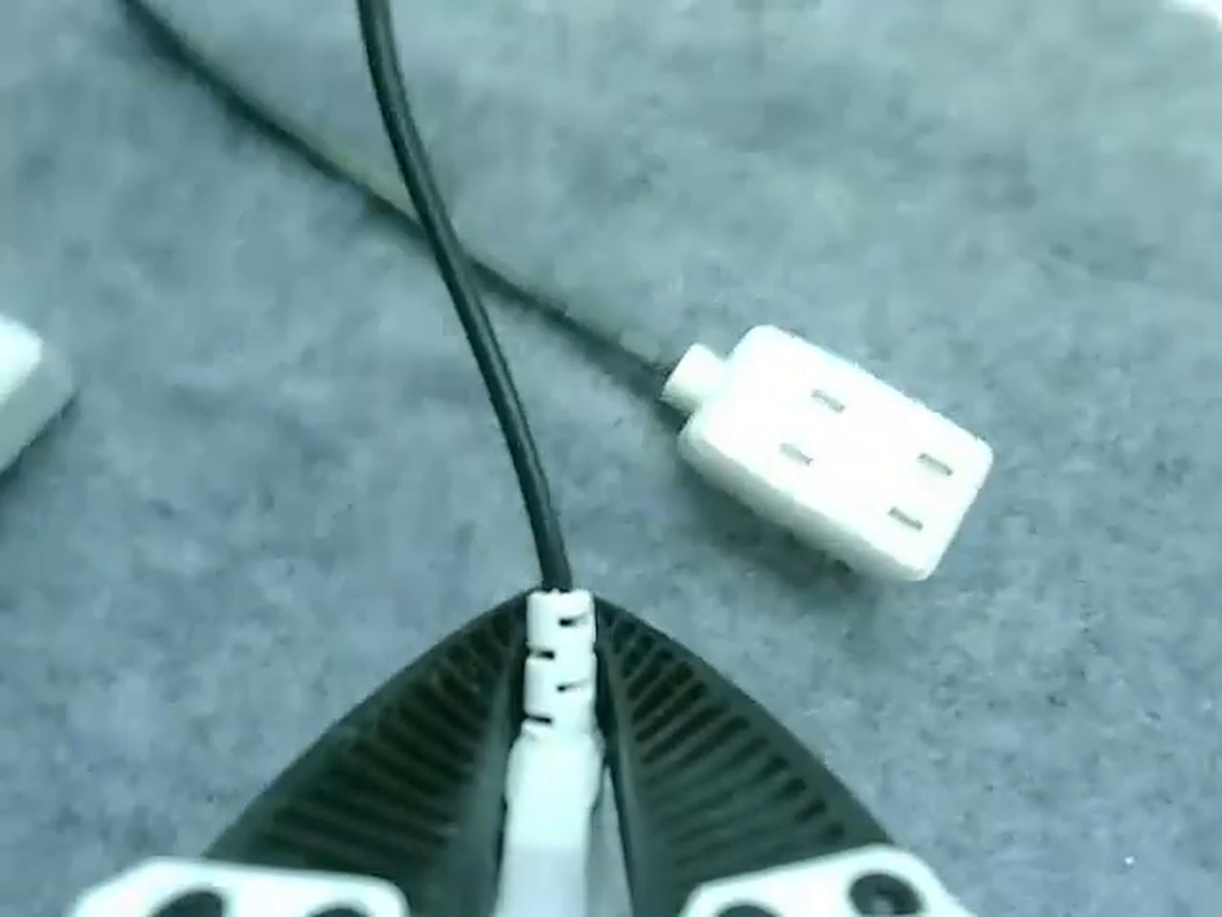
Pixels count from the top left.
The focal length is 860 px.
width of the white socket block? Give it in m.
0.03 m
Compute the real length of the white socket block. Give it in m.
0.06 m
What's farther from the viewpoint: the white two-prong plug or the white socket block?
the white socket block
